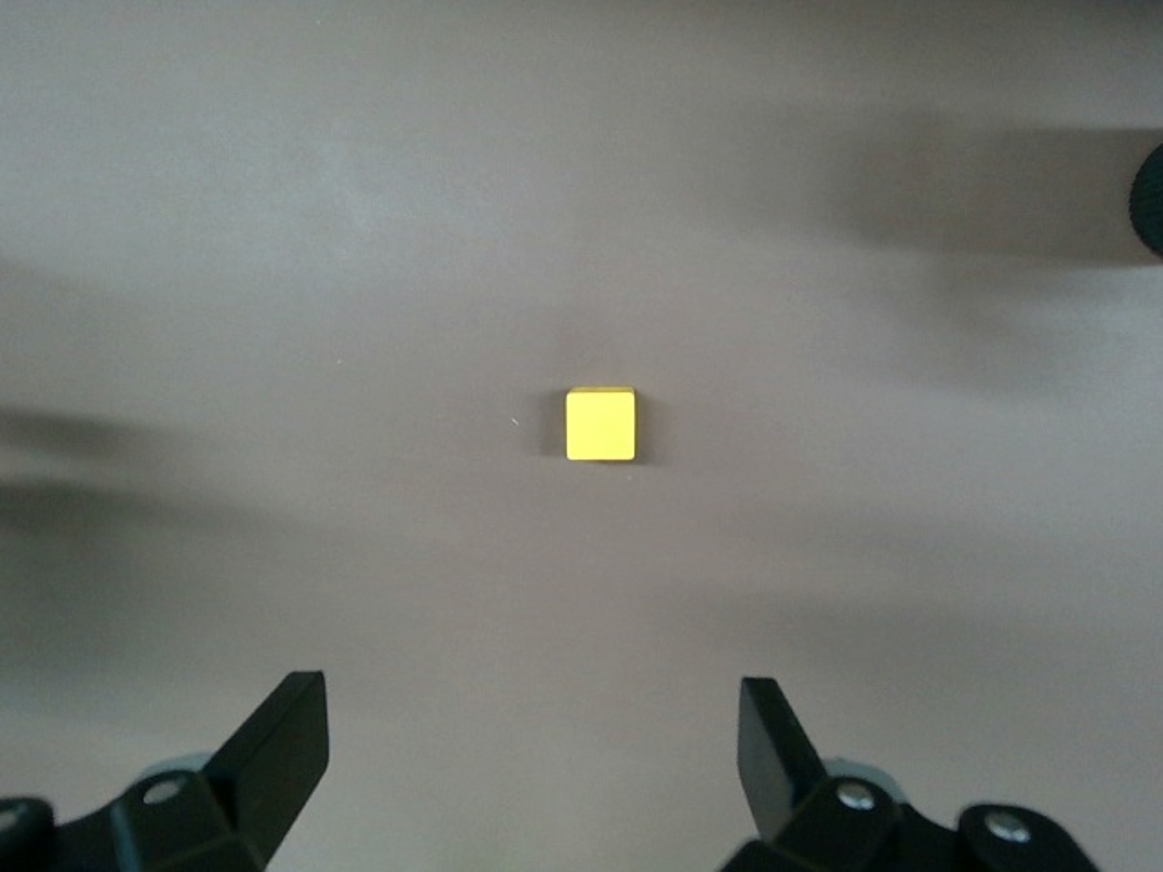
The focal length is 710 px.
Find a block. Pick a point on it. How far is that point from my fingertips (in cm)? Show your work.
Where the fingertips would meet: pixel (539, 694), depth: about 16.4 cm
Block: pixel (600, 413), depth: about 51.2 cm
Ahead = object depth - fingertip depth = 51.2 - 16.4 = 34.8 cm
Right of the fingertips: about 2.1 cm
Down from the fingertips: about -7.8 cm
Total distance = sqrt(ahead^2 + right^2 + down^2) = sqrt(34.8^2 + 2.1^2 + (-7.8)^2) = 35.7 cm
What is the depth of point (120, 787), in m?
0.64
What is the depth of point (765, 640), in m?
0.58
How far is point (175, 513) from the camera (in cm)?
59.4
